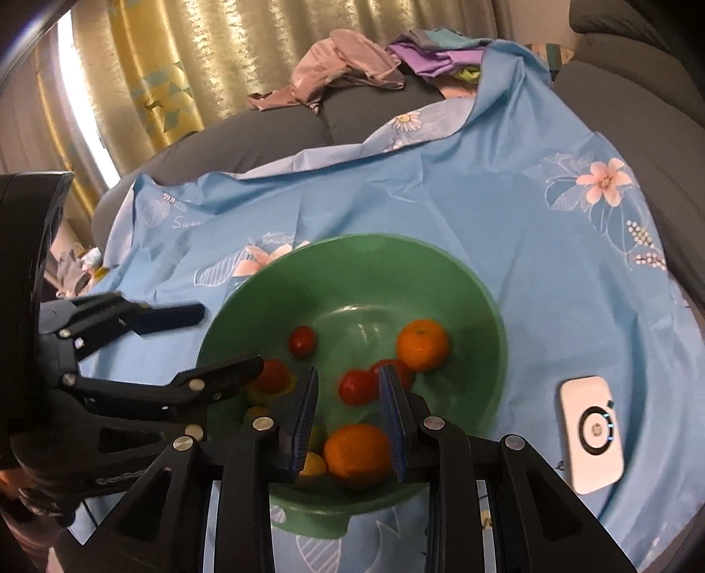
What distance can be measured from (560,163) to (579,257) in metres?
0.23

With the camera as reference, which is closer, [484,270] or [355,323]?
[355,323]

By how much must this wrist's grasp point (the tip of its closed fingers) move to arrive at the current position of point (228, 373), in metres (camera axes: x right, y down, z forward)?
(-0.061, -0.002, -0.010)

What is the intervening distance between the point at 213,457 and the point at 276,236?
36.2cm

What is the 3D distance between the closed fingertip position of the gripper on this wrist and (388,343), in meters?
0.11

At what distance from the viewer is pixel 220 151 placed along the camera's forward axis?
1.631ft

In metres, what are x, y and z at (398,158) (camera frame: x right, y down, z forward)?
(0.094, -0.283, 0.477)

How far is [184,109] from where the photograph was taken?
69.6cm

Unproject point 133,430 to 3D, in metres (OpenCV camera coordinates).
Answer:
(-0.077, 0.045, 0.065)

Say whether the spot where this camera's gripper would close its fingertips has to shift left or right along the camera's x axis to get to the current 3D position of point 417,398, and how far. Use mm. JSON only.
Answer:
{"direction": "right", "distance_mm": 24}

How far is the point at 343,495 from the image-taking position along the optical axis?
0.426ft

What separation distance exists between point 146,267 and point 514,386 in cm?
65.0

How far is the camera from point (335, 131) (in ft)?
1.65

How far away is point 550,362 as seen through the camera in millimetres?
189

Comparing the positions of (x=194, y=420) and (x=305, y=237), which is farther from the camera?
(x=305, y=237)

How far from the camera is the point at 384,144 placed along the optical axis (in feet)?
1.53

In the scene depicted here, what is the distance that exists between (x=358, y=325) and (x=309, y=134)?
1.567 ft

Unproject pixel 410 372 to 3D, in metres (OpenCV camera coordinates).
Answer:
(0.044, 0.053, 0.196)

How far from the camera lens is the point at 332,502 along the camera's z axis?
10.8 cm

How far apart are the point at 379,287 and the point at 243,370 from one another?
147 mm

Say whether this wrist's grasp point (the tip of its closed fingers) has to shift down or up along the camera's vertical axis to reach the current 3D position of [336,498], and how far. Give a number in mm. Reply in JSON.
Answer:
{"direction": "down", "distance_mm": 68}

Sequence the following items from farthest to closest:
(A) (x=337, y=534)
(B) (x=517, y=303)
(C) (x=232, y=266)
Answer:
(C) (x=232, y=266) > (B) (x=517, y=303) > (A) (x=337, y=534)

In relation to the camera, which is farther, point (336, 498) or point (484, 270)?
point (484, 270)

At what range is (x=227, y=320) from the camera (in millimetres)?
204

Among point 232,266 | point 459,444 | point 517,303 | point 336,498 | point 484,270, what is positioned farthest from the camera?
point 232,266

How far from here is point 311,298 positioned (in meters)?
0.25

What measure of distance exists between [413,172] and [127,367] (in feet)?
1.81
